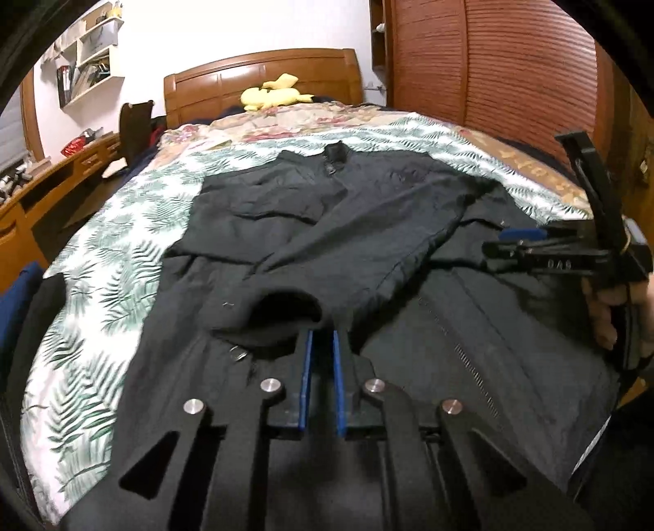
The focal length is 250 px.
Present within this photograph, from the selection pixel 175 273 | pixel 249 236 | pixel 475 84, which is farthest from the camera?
pixel 475 84

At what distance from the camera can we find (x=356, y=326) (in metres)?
0.169

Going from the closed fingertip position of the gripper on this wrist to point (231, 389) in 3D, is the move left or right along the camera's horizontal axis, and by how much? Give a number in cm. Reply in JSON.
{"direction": "left", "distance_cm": 6.0}

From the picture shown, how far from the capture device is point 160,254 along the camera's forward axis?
298 millimetres

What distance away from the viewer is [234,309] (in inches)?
7.60

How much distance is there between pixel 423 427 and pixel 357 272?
0.154 metres

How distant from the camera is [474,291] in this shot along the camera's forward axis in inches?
7.90

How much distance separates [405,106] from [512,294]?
1605 millimetres

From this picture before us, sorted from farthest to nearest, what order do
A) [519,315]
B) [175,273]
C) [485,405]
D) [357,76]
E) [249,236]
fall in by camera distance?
[357,76], [249,236], [175,273], [519,315], [485,405]

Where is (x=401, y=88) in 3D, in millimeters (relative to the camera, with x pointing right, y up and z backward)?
(506, 1209, -1268)

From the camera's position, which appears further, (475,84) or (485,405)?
(475,84)

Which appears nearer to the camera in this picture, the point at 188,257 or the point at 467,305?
the point at 467,305

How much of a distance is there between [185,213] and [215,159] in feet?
1.206

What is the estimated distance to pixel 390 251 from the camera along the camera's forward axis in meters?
0.228

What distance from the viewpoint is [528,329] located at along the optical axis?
0.160 m

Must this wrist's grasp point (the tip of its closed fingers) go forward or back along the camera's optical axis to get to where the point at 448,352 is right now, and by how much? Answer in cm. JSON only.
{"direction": "forward", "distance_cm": 2.4}

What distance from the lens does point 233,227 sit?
0.301 metres

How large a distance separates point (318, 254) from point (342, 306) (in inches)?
3.20

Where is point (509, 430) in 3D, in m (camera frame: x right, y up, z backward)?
(0.116, -0.100, -0.102)

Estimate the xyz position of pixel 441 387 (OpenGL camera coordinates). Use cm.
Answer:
(7.3, -7.2, -13.3)

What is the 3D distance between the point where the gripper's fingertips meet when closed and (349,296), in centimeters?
5.6

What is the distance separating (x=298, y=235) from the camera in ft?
0.943

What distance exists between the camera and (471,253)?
228mm

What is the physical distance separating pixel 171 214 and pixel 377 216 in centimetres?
36.6

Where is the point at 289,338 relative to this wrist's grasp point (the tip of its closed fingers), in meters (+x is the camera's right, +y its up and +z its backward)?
(-0.024, -0.011, -0.040)

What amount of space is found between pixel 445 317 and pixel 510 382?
0.077 m

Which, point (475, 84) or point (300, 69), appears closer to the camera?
point (475, 84)
